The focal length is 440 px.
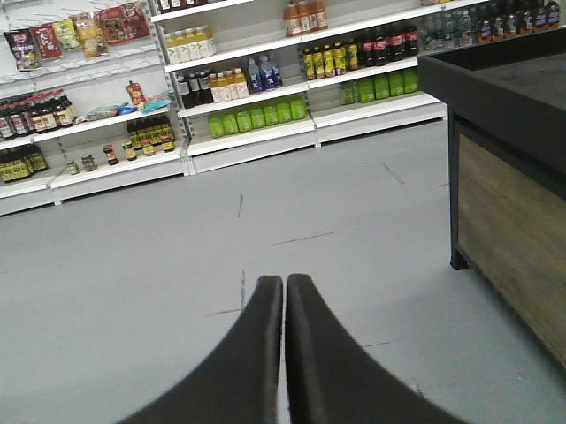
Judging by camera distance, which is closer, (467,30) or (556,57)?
(556,57)

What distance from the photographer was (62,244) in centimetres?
242.8

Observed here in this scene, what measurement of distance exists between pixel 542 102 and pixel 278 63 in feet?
8.40

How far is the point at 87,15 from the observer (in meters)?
2.90

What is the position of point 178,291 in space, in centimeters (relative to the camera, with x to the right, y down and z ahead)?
(-42.1, 37.8, 179.0)

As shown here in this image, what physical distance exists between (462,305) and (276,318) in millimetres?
1465

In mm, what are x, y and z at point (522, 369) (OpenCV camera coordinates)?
(629, 448, 1151)

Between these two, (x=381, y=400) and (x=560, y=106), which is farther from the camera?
(x=560, y=106)

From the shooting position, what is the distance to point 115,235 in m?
2.40

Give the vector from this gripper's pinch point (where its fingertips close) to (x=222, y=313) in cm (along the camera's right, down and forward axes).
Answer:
(-21.6, 39.0, 148.5)

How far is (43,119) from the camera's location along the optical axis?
9.487 ft

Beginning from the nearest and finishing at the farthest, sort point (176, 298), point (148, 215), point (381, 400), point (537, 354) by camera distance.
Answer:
point (381, 400)
point (537, 354)
point (176, 298)
point (148, 215)

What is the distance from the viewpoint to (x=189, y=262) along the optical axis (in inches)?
77.67

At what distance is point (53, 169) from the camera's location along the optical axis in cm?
329.1

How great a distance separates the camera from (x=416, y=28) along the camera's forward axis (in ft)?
9.73

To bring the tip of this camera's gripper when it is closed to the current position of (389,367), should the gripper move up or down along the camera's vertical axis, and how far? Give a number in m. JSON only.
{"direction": "down", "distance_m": 0.447}

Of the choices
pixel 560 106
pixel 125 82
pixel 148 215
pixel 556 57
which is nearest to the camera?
pixel 560 106

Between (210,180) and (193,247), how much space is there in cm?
85.3

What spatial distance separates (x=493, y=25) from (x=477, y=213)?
2127mm

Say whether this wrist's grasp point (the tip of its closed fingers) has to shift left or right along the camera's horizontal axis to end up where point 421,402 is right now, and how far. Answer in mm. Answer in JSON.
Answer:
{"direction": "right", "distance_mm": 20}

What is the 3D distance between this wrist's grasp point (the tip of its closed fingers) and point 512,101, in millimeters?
907

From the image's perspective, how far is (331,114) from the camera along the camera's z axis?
312.9 cm

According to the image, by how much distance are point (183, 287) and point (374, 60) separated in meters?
2.03

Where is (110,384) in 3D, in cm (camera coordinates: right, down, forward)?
(-54.2, 59.1, 139.8)

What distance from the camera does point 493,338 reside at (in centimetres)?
125.6

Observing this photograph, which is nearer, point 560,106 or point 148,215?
point 560,106

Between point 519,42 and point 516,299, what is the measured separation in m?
0.75
